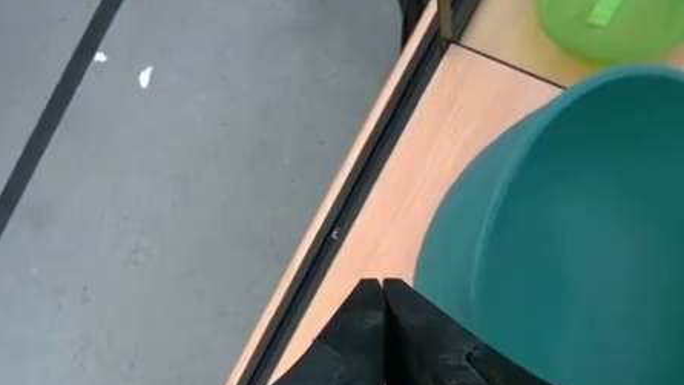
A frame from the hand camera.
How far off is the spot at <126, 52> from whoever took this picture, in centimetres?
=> 142.3 cm
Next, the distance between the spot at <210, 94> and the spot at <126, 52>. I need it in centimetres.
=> 30.4 cm
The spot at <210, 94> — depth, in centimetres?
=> 134.0 cm
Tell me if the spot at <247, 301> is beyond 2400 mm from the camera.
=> no
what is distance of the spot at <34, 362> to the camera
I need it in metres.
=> 1.357 m
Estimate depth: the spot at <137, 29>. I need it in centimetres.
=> 142.5 cm
